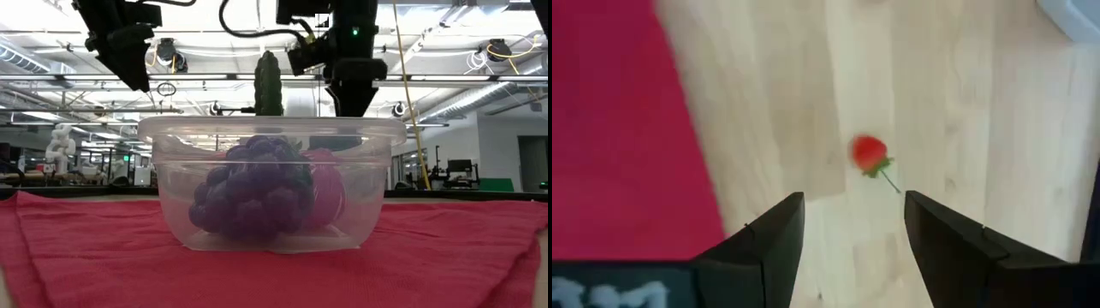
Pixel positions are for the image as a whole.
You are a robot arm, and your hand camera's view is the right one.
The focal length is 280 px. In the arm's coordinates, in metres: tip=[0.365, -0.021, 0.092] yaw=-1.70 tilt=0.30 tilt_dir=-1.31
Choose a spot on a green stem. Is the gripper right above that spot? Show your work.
Green stem: at (869, 153)
Going straight down, the gripper lands at: (804, 149)
Error right in the picture: about 0.048 m
Error up in the picture: about -0.005 m
Picture right, in the arm's axes = (cos(yaw), sin(yaw)) = (cos(-1.70), sin(-1.70)) = (-0.129, -0.992)
Picture up, in the arm's axes = (-sin(yaw), cos(yaw)) = (0.992, -0.129)
Move = error right * picture right + error up * picture up = 0.048 * (-0.129, -0.992) + (-0.005) * (0.992, -0.129) = (-0.011, -0.047) m
New position = tip + move = (0.365, -0.021) + (-0.011, -0.047) = (0.354, -0.068) m
Length of the move = sqrt((-0.011)^2 + (-0.047)^2) = 0.048 m
Lined up (within 0.02 m)? 0.048 >= 0.02, so no
